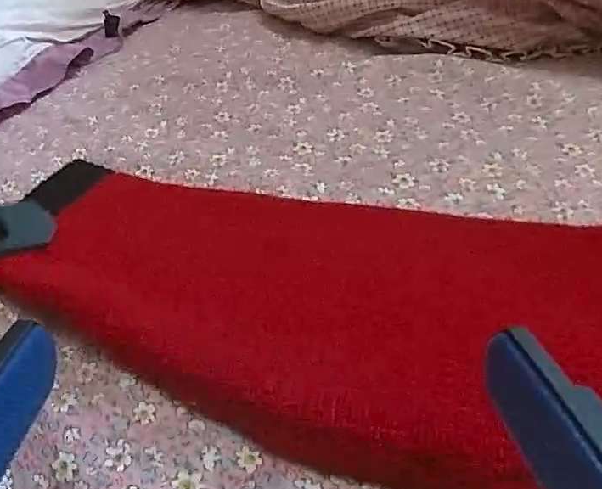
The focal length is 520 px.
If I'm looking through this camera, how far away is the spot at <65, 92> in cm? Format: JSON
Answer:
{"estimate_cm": 42.6}
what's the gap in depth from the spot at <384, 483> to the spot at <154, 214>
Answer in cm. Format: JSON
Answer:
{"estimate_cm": 10.9}
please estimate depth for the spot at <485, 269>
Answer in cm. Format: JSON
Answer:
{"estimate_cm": 19.5}
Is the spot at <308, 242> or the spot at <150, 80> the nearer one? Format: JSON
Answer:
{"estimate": "spot at <308, 242>"}
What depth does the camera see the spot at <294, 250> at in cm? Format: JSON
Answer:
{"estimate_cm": 22.2}
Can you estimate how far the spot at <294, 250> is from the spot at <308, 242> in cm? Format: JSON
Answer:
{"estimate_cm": 0.8}
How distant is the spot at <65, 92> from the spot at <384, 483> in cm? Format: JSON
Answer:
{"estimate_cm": 42.3}
